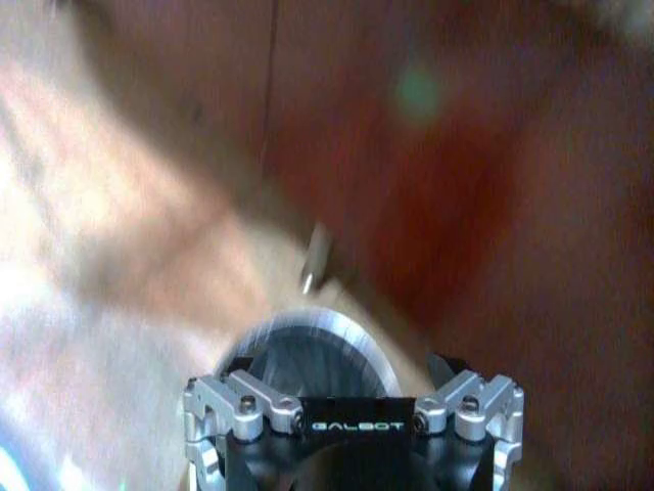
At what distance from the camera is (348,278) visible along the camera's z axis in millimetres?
763

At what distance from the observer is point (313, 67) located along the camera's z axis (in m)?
0.44

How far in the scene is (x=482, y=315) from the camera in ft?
1.42

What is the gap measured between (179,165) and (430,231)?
0.64 metres

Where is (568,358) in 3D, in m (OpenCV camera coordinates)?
(0.277, 0.092, 0.380)

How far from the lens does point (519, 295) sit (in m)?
0.39

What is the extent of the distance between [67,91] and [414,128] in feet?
2.93

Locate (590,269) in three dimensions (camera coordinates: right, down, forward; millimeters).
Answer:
(262, 13, 329)

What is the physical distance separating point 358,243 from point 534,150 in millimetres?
262

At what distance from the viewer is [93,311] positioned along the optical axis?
1.979ft

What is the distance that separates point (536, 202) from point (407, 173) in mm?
145

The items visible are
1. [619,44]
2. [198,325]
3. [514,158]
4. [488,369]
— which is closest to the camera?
[619,44]

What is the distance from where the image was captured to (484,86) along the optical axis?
1.064ft

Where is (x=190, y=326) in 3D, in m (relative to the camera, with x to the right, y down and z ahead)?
(-0.265, 0.107, 0.634)

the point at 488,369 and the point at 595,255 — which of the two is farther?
the point at 488,369

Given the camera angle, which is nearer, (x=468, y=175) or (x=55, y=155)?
(x=468, y=175)

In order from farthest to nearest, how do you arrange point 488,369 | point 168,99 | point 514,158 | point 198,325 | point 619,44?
1. point 168,99
2. point 198,325
3. point 488,369
4. point 514,158
5. point 619,44

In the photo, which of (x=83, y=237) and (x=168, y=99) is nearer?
(x=83, y=237)

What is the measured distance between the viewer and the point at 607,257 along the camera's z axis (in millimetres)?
316

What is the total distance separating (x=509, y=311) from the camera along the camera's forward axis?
0.41m

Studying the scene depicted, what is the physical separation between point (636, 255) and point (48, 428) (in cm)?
76.8

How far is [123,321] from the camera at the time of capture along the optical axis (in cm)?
60.8

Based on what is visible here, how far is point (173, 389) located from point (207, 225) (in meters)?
0.28
